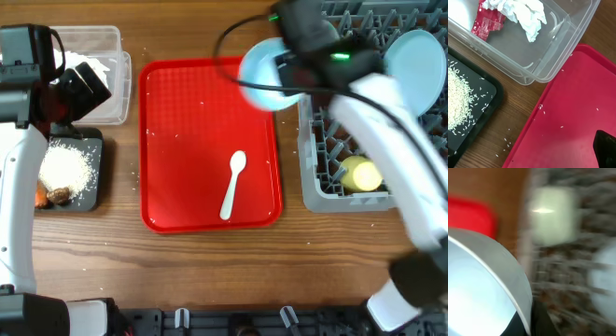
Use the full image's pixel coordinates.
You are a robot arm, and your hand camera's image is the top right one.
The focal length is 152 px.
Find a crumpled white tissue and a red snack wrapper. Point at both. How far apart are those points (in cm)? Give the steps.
Crumpled white tissue: pixel (521, 11), depth ≈ 28.9 cm
Red snack wrapper: pixel (487, 21), depth ≈ 28.3 cm
Offset in the image plane ≈ 6.6 cm
Depth offset = 28.9 − 28.3 = 0.6 cm
Distance = √(offset in the image plane² + depth offset²) = √(6.6² + 0.6²) = 6.6 cm
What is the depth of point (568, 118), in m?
0.341
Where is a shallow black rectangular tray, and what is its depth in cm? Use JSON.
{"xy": [488, 88], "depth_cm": 30.5}
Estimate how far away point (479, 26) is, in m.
0.281
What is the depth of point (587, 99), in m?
0.352
